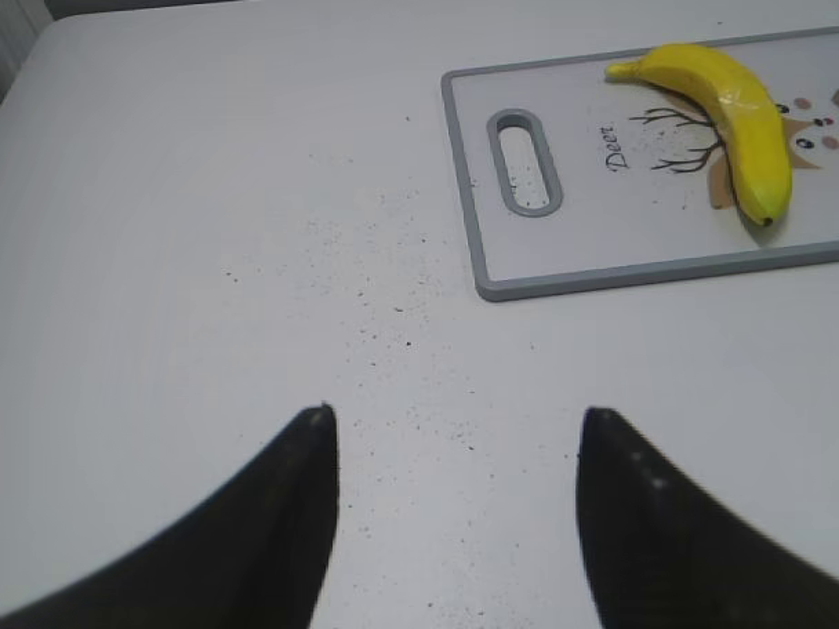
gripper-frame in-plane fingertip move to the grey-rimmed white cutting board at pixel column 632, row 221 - right: 0.116m, down: 0.046m
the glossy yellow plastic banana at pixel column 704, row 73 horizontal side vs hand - right
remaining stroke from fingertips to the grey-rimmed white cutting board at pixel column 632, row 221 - 0.319m
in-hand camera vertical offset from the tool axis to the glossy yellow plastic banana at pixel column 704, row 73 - up: 0.039m
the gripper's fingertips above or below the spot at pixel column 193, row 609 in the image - above
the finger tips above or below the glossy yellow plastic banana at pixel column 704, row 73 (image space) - below
